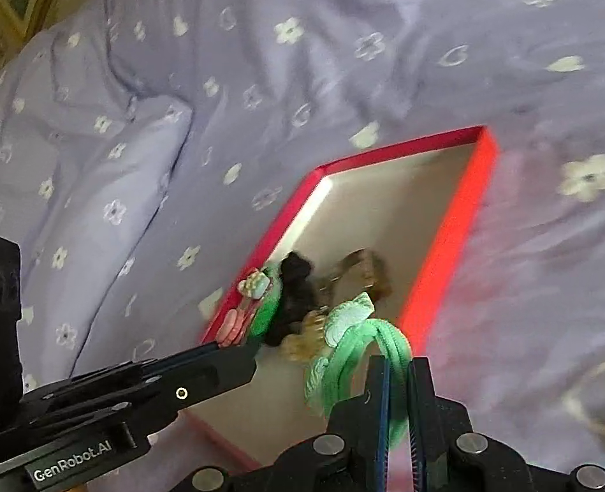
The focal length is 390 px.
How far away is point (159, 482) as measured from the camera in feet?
0.88

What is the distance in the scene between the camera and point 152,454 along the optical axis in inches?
11.99

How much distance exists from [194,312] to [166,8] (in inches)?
23.42

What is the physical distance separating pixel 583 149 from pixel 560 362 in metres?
0.16

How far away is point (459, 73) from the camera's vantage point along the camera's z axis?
0.37 meters

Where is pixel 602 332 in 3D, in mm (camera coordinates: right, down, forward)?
(141, 41, 144)

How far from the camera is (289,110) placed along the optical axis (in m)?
0.58

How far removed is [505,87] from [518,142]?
8.0cm

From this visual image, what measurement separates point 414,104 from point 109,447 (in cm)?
41.6

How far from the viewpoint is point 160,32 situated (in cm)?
69.1

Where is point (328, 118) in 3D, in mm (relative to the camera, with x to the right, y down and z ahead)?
(30, -171, 510)

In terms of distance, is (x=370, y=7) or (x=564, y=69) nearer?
(x=564, y=69)

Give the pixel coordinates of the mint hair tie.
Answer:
(354, 355)

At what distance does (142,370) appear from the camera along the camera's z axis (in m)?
0.18

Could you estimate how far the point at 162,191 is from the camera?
2.540 feet

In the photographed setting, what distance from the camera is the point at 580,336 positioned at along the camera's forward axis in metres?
0.15

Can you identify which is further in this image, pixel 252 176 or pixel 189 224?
pixel 189 224

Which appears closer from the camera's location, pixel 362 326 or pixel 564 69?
pixel 362 326
